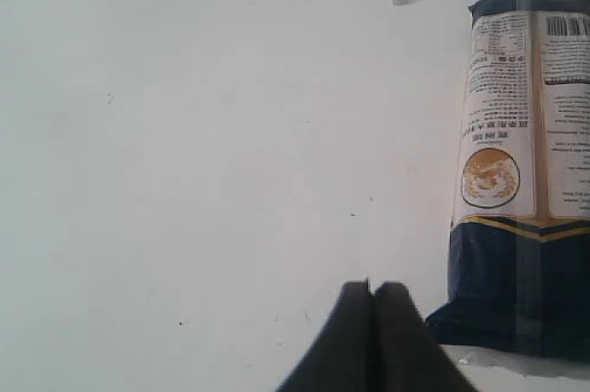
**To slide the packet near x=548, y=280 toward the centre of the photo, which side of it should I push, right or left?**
Right

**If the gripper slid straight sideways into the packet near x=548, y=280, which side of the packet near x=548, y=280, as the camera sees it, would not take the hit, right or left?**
Right

